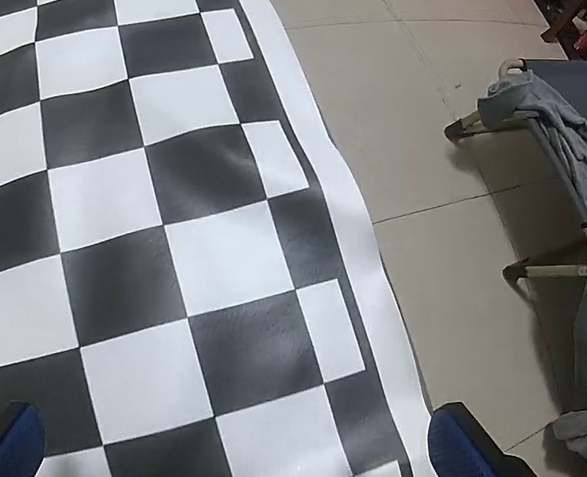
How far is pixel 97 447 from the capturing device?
6.06 inches

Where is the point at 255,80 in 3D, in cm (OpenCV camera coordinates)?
(-1.7, -7.9, 22.2)

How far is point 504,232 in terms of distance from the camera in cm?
114.0

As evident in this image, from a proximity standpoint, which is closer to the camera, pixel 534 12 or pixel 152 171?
pixel 152 171

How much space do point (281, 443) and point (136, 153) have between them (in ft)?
0.45

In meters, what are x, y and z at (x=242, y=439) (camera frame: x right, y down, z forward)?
(-0.019, 0.077, 0.167)

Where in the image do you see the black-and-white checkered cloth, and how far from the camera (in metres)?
(148, 185), 0.193 metres

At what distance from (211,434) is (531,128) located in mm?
985

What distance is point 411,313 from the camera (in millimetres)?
1008

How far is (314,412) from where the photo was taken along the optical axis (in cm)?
17.6

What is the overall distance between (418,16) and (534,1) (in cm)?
75.1

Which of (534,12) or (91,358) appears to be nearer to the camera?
(91,358)

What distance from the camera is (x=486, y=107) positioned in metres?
0.95

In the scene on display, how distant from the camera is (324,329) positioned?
7.40 inches

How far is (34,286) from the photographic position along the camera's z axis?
169 millimetres

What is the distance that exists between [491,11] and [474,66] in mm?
380

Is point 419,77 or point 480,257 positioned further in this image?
point 419,77

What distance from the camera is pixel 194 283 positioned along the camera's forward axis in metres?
0.18
